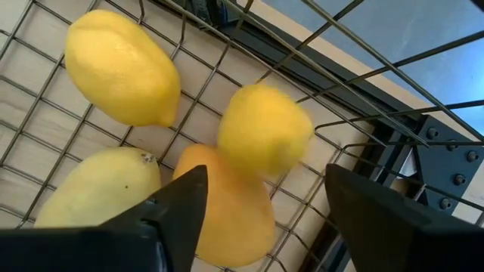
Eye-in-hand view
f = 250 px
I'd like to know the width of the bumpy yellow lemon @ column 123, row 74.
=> 0.044 meters
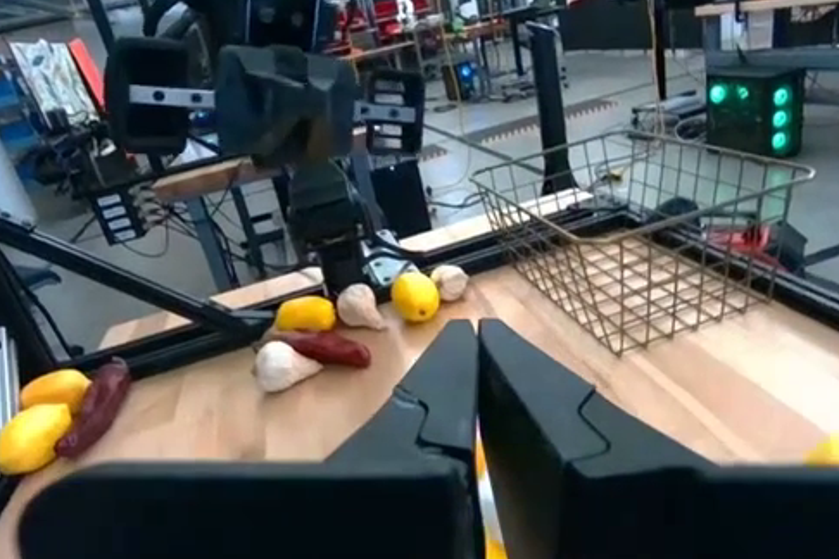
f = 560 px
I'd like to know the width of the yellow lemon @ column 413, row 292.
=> 0.050 meters
